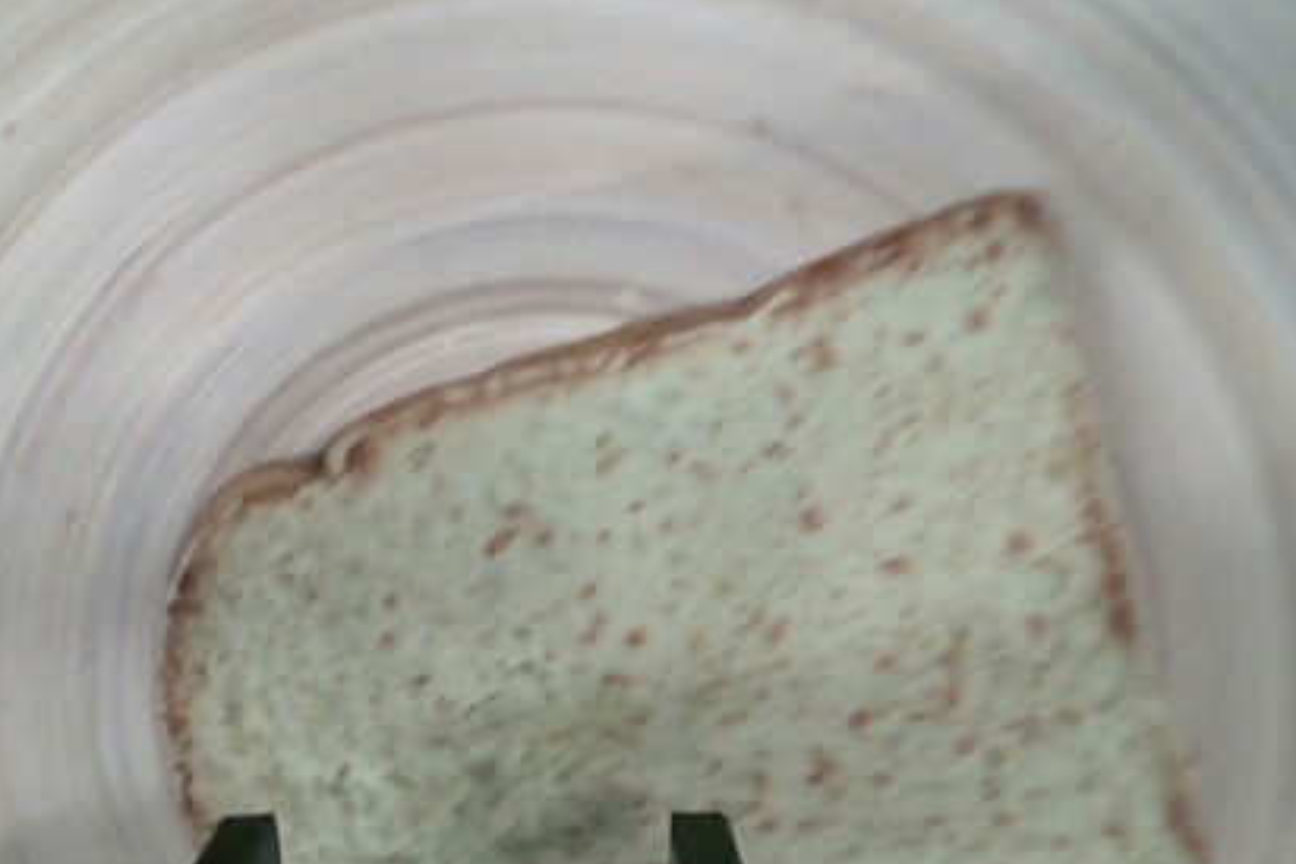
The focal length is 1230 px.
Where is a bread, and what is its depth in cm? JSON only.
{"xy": [774, 556], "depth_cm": 17.2}
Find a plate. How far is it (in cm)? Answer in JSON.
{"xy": [332, 42], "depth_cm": 17.5}
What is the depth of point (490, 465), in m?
0.174
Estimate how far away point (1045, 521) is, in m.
0.169
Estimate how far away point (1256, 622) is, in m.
0.179
